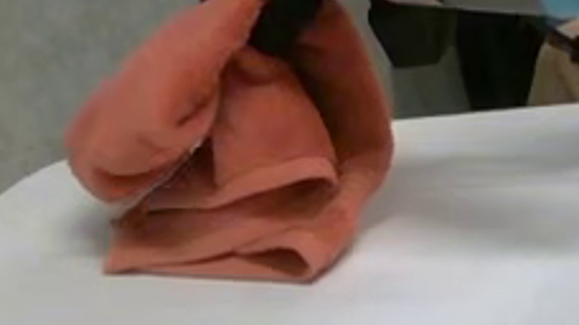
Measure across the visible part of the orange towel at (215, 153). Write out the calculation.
Real span ~ 20.4 cm
Opposite edges: (95, 195), (384, 96)
Apparent span = sqrt((384 - 95)**2 + (195 - 96)**2) = 305 px
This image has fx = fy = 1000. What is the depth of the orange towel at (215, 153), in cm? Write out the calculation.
Distance from the camera = focal length * real span / apparent span = 1000 * 20.4 / 305 = 66.9 cm
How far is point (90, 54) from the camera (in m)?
1.090
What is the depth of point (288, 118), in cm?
64.1
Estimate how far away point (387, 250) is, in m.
0.599
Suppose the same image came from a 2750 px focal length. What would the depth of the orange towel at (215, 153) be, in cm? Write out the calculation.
Distance from the camera = focal length * real span / apparent span = 2750 * 20.4 / 305 = 183.9 cm
